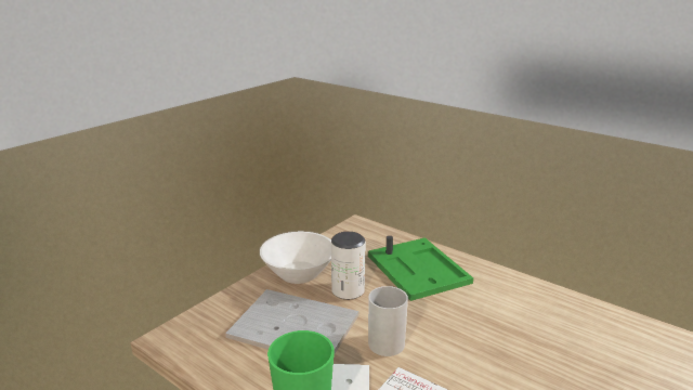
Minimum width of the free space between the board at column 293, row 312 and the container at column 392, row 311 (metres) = 0.04
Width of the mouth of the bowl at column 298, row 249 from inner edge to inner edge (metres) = 0.15
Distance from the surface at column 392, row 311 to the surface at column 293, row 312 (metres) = 0.22
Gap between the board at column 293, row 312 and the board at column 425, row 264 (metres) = 0.11
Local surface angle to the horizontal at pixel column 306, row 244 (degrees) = 56
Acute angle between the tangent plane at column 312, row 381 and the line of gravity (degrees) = 4
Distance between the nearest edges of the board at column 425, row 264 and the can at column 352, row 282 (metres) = 0.06
